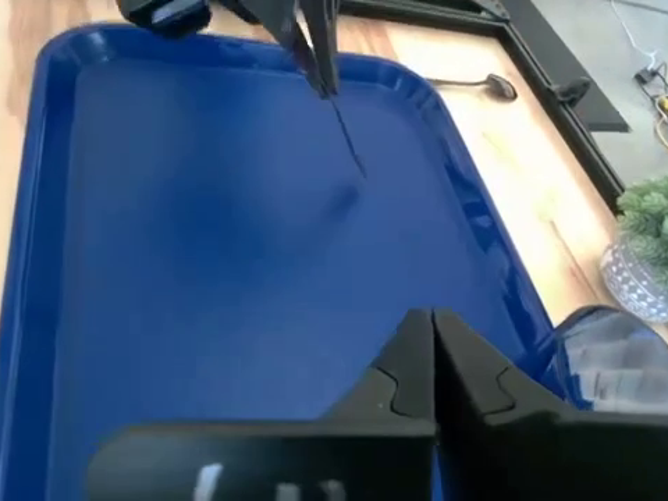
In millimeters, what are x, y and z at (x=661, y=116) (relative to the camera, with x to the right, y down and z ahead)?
(2194, -903, 2775)

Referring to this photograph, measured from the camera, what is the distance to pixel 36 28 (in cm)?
40.1

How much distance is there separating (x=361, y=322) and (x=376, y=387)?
0.260 metres

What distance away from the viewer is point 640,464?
3.2 centimetres

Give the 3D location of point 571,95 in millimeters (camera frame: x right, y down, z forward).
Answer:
(309, -202, 553)

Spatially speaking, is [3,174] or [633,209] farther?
[633,209]

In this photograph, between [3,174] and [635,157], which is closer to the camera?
[3,174]

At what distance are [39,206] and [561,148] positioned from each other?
0.526m

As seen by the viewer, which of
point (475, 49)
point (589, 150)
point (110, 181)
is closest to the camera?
point (110, 181)

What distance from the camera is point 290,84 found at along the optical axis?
1.472 ft

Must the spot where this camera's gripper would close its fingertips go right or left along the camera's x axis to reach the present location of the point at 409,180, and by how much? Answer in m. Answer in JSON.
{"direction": "right", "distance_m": 0.050}

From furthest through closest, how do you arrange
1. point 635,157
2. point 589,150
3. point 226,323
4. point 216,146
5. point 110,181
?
point 635,157 → point 589,150 → point 216,146 → point 110,181 → point 226,323

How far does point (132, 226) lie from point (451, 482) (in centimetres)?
29.6

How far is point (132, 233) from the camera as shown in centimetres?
31.8

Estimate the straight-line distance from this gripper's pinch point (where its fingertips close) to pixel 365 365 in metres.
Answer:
0.206

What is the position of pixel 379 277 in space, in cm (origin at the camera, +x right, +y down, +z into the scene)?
(3.6, 2.1, 34.7)

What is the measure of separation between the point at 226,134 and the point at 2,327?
213 millimetres

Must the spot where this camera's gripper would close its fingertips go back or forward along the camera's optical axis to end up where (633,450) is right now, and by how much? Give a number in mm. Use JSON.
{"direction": "back", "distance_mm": 76}

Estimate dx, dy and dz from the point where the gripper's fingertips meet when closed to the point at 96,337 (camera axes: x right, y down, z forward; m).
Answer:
(-0.159, 0.032, 0.168)

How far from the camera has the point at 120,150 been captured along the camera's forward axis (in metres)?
0.353

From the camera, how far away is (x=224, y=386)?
276 millimetres

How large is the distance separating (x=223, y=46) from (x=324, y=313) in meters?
0.273

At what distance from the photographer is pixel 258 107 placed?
41.7 centimetres

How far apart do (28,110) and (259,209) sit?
167 mm

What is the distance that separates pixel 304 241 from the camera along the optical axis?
1.144ft

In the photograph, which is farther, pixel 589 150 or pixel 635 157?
pixel 635 157

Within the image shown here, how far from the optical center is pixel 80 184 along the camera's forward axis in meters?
0.329
